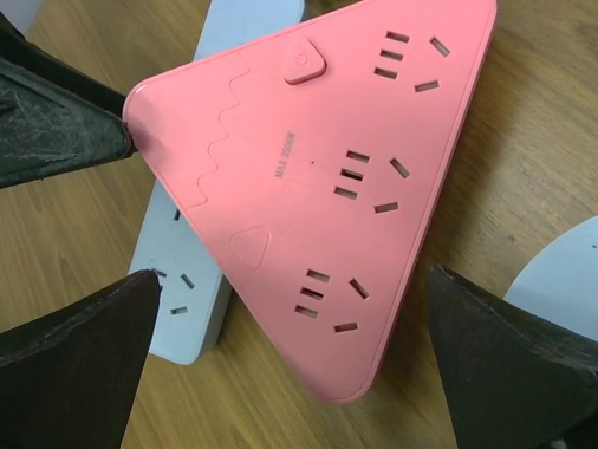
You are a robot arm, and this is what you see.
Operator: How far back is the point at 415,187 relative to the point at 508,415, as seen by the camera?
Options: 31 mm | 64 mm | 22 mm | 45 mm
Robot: 64 mm
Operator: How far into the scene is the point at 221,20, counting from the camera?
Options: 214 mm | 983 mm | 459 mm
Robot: 214 mm
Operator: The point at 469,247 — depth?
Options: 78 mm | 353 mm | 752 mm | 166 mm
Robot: 166 mm
